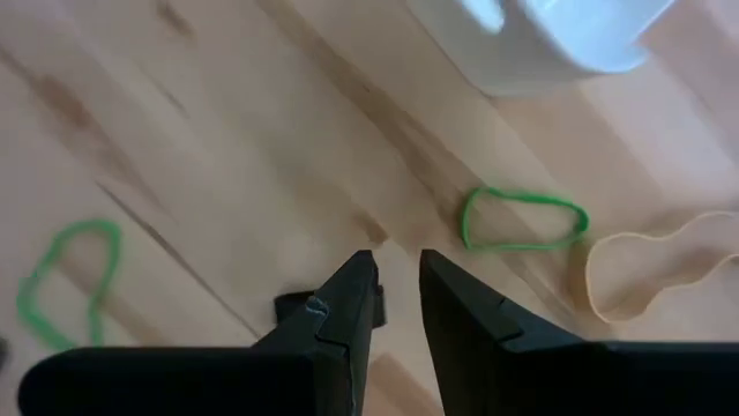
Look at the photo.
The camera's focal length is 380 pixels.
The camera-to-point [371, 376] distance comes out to 20.3 cm.
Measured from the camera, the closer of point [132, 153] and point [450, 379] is point [450, 379].
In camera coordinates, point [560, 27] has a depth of 19.8 cm.
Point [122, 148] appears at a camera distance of 18.5 cm.
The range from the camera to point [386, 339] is 20.3 cm.
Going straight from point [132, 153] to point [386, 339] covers 16.1 cm.
